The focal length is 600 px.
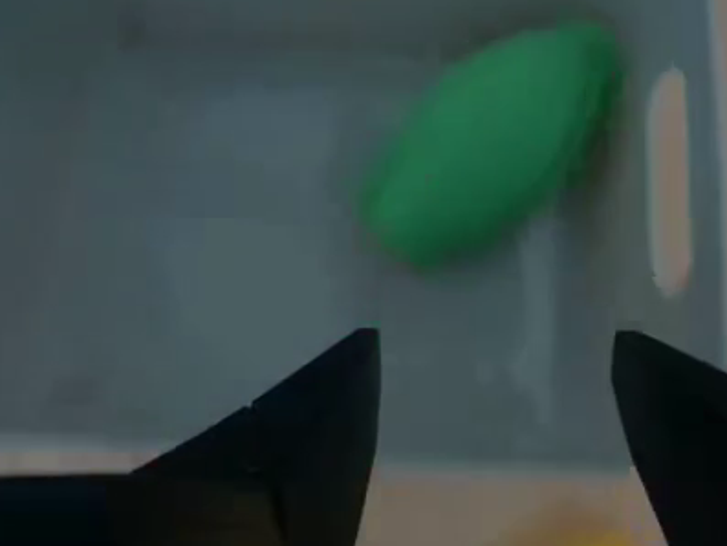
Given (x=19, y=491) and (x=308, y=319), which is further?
(x=308, y=319)

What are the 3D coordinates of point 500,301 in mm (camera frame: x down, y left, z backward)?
(10, -47, -200)

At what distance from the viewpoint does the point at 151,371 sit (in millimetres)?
206

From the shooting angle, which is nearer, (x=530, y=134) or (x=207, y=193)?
(x=530, y=134)

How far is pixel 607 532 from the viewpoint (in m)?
0.182

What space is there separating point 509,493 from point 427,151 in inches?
4.40

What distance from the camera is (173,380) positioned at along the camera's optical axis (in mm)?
205

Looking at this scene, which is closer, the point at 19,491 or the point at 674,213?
the point at 19,491

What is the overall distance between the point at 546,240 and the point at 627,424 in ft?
0.378

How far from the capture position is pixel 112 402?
0.673 feet

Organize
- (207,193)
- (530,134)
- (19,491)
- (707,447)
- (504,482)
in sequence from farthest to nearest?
(207,193) → (504,482) → (530,134) → (707,447) → (19,491)

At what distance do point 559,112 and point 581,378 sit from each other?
3.46 inches

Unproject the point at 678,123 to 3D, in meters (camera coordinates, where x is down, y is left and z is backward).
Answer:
(-0.056, -0.117, -0.205)

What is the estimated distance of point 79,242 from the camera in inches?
8.53

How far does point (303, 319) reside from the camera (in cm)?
20.5

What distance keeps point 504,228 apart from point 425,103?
0.151 feet

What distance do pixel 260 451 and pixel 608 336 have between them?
15.5cm

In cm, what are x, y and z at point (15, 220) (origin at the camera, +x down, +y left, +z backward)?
(-1.8, 11.8, -22.0)

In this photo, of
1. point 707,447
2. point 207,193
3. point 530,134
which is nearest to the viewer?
point 707,447

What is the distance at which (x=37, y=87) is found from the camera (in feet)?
0.709

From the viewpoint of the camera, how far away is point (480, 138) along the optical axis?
170mm

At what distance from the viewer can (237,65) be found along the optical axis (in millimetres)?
223
